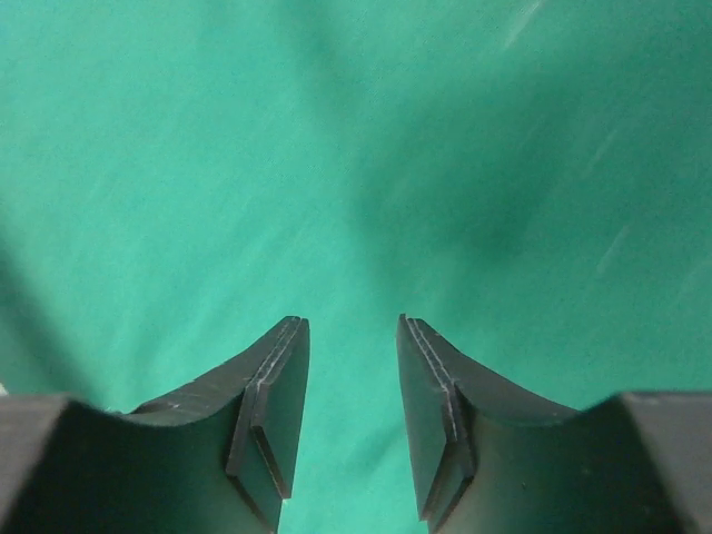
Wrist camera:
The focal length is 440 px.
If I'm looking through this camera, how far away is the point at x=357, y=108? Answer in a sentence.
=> The point at x=357, y=108 has a depth from the camera of 6.5 in.
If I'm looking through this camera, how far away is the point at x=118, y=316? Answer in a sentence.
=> The point at x=118, y=316 has a depth from the camera of 9.8 in.
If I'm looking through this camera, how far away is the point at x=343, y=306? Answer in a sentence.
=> The point at x=343, y=306 has a depth from the camera of 8.0 in.
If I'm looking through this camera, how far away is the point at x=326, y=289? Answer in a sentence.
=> The point at x=326, y=289 has a depth from the camera of 7.9 in.
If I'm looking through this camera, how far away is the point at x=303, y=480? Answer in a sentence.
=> The point at x=303, y=480 has a depth from the camera of 10.5 in.
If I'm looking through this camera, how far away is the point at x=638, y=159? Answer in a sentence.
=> The point at x=638, y=159 has a depth from the camera of 5.9 in.
